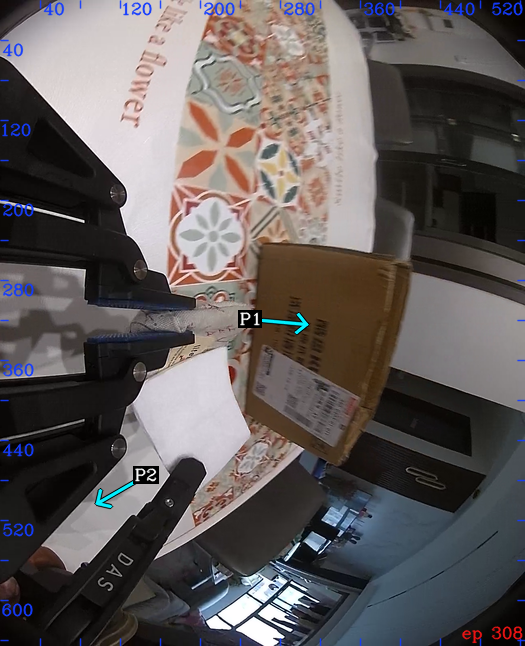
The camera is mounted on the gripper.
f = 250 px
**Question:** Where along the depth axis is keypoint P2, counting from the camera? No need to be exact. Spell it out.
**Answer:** Seven inches.

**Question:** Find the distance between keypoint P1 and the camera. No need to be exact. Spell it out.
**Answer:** Ten inches.

